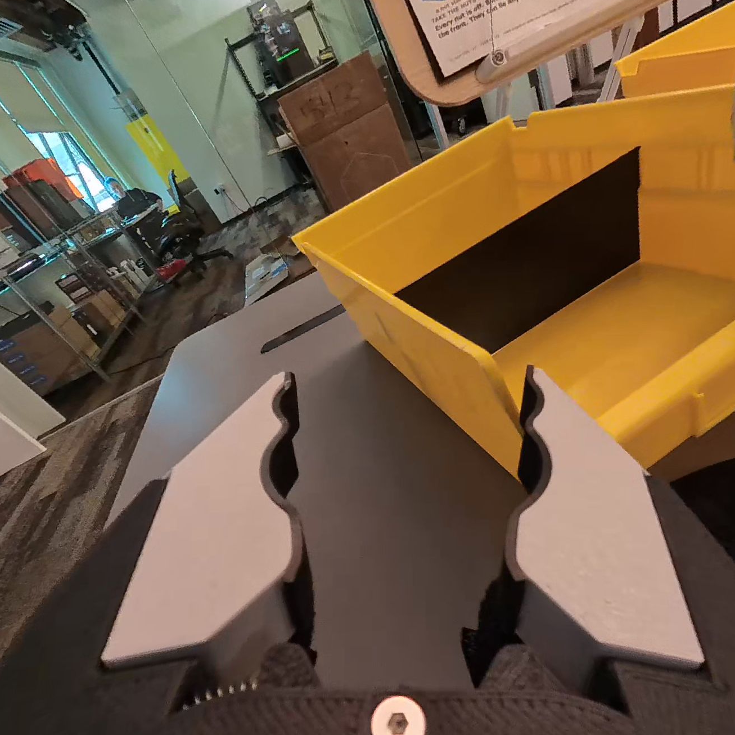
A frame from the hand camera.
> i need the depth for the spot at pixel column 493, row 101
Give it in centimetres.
Somewhere near 451.4 cm.
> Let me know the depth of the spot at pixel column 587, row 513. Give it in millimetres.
It's roughly 75 mm from the lens.
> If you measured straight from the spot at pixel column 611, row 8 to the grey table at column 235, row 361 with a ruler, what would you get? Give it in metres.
Close to 0.482 m.
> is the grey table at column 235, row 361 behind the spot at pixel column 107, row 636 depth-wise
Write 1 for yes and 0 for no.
1
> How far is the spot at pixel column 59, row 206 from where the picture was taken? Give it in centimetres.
Depth: 433.2 cm.
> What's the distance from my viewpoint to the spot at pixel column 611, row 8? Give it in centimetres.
I'd say 40.8 cm.
